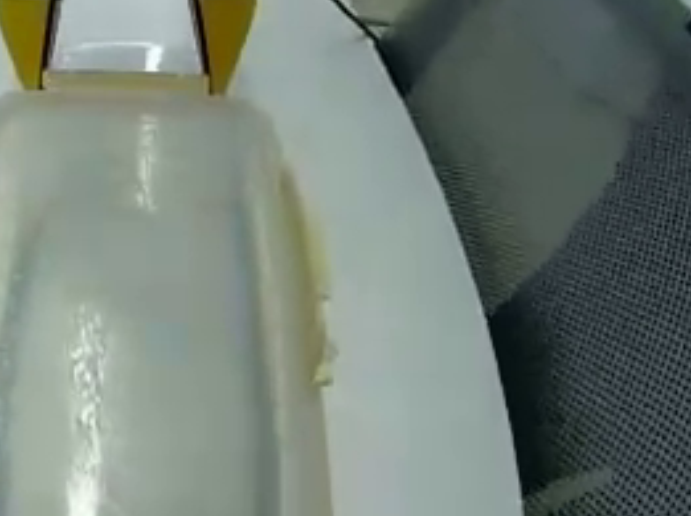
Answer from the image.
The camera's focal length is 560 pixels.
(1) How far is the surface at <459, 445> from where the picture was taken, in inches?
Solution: 9.5 inches
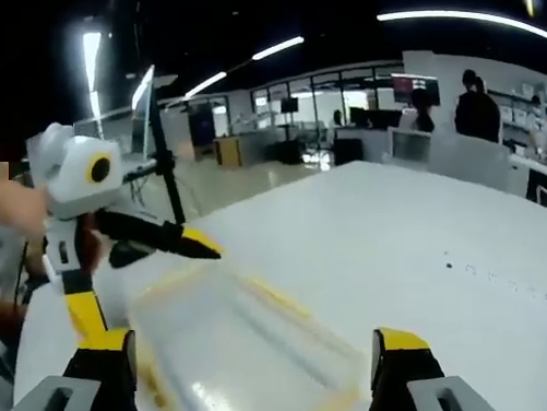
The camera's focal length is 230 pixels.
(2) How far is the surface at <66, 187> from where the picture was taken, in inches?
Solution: 5.1 inches
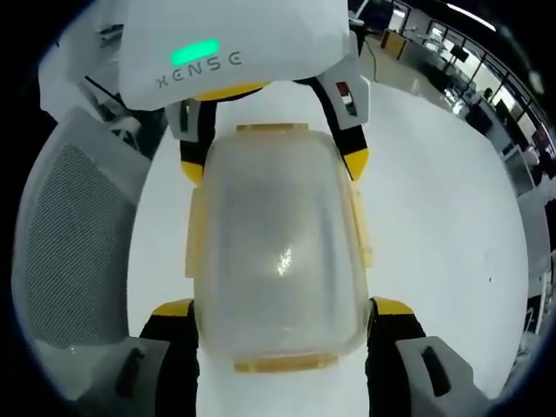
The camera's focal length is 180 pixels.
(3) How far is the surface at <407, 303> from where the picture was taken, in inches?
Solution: 6.1 inches
